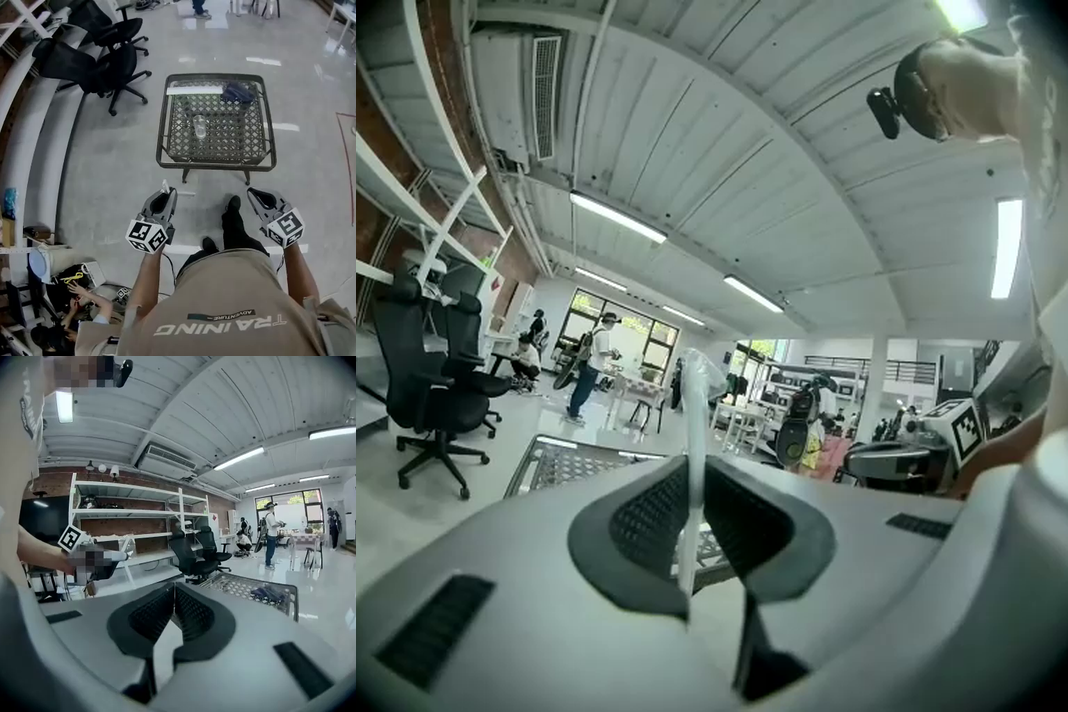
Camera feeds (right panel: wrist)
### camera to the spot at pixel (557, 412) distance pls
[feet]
Relative to the camera, the spot at pixel (557, 412) sits at a depth of 8.4 feet.

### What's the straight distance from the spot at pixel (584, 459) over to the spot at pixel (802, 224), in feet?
Taking depth into account, the spot at pixel (584, 459) and the spot at pixel (802, 224) are 8.8 feet apart.

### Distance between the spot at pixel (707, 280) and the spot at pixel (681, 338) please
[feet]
The spot at pixel (707, 280) and the spot at pixel (681, 338) sit about 6.0 feet from each other.

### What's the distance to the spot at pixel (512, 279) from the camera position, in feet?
The depth of the spot at pixel (512, 279) is 10.1 feet.

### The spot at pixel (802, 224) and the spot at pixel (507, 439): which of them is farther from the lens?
Between the spot at pixel (802, 224) and the spot at pixel (507, 439), the one lying at greater depth is the spot at pixel (802, 224).

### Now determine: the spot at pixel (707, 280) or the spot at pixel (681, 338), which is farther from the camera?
In terms of distance to the camera, between the spot at pixel (707, 280) and the spot at pixel (681, 338) the larger belongs to the spot at pixel (681, 338).

